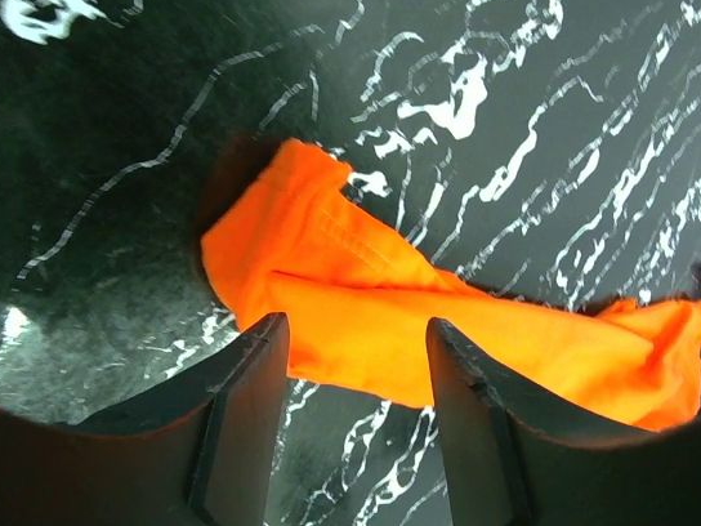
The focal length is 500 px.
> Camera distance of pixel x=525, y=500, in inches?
2.5 in.
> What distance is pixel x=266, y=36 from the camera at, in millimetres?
175 mm.
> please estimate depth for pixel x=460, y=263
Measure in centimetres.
27.0 cm.
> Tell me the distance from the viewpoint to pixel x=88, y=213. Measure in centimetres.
15.8 cm.
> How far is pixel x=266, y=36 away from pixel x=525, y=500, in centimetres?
16.4 cm.
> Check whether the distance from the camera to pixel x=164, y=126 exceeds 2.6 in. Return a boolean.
True
